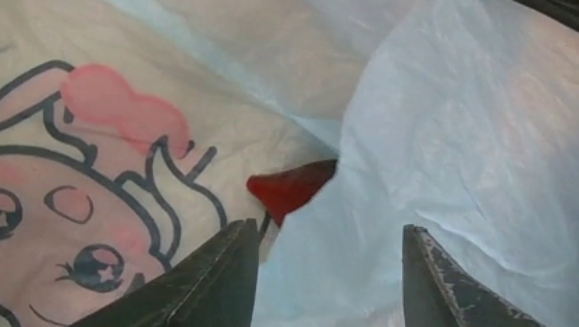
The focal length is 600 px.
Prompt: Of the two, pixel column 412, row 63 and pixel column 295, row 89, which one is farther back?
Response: Pixel column 295, row 89.

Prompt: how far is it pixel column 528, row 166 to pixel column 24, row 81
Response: Approximately 9.4 inches.

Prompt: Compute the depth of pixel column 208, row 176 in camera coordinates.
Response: Approximately 12.2 inches.

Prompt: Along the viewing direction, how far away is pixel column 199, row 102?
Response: Approximately 12.3 inches.

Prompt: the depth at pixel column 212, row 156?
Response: Approximately 12.3 inches.

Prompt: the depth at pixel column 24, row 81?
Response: Approximately 11.7 inches.

